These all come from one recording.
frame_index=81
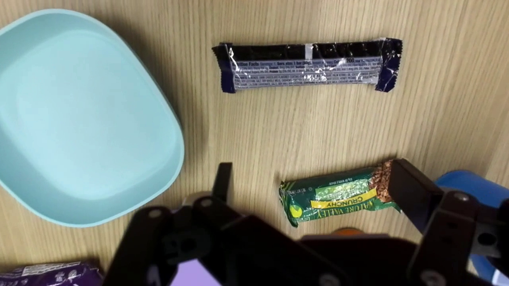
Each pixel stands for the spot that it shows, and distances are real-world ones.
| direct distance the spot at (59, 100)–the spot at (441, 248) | 32.4 centimeters |
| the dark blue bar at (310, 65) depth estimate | 25.1 centimeters |
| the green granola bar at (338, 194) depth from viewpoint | 29.1 centimeters |
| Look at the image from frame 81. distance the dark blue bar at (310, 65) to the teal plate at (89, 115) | 21.9 centimeters |
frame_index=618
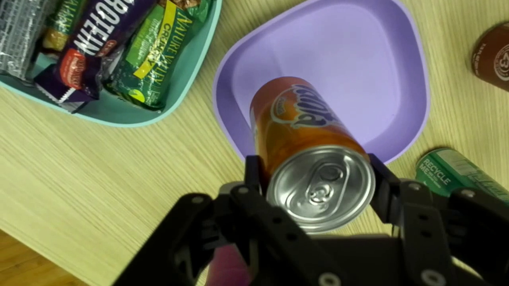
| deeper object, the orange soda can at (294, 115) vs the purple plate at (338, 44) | the purple plate |
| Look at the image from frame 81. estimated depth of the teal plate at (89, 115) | 28.8 centimeters |
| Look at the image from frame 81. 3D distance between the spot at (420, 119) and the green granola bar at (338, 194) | 11.1 centimeters |
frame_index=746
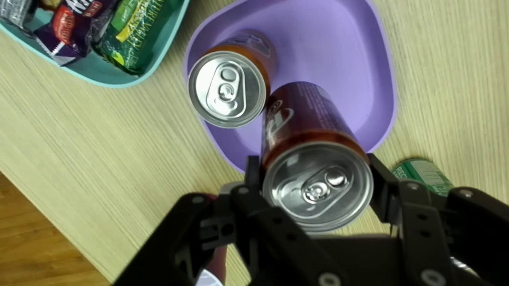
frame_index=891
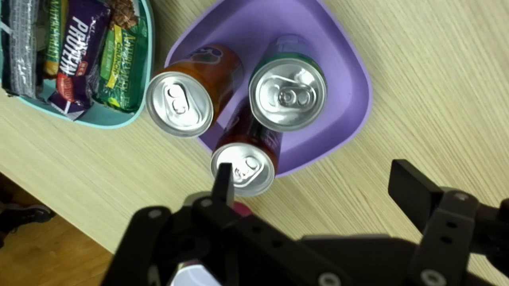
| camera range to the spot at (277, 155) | 24.1 centimeters |
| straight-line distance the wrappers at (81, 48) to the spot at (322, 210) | 33.2 centimeters |
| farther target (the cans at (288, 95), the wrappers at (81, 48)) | the wrappers |
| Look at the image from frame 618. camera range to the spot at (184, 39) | 22.8 centimeters |
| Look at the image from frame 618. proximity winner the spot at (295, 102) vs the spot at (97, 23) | the spot at (295, 102) |
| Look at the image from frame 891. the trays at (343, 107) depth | 30.9 centimeters |
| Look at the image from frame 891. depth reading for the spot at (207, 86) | 20.9 centimeters |
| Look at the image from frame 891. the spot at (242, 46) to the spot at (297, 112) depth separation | 8.7 centimeters |
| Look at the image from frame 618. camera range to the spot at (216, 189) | 34.5 centimeters |
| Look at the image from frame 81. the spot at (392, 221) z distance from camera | 33.2 centimeters |
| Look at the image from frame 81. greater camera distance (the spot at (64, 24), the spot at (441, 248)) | the spot at (64, 24) |
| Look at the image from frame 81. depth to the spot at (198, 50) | 26.7 centimeters |
